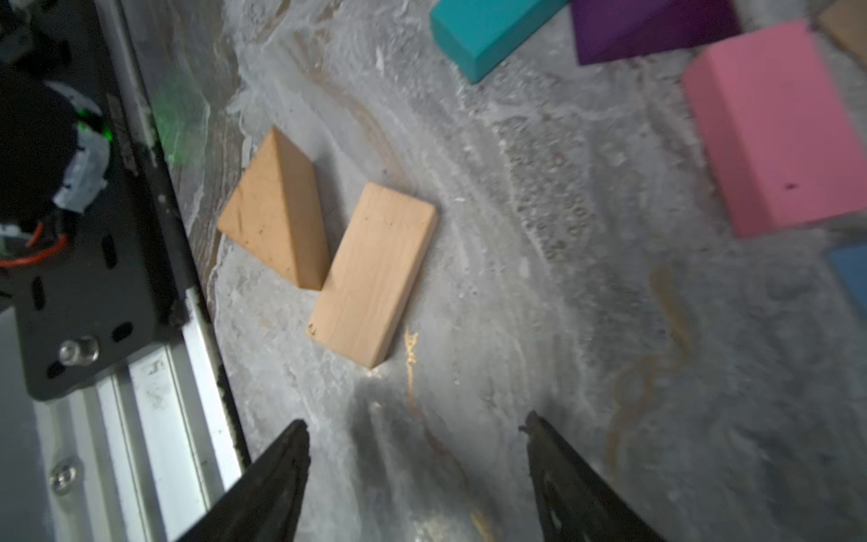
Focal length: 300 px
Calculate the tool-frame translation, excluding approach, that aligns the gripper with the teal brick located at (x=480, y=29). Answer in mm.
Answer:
22 millimetres to the right; 112 millimetres up
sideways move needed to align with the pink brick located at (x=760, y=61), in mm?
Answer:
109 millimetres to the right
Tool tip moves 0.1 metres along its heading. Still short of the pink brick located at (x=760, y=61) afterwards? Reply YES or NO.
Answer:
NO
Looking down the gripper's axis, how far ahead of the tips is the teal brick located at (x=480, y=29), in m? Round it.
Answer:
0.08 metres
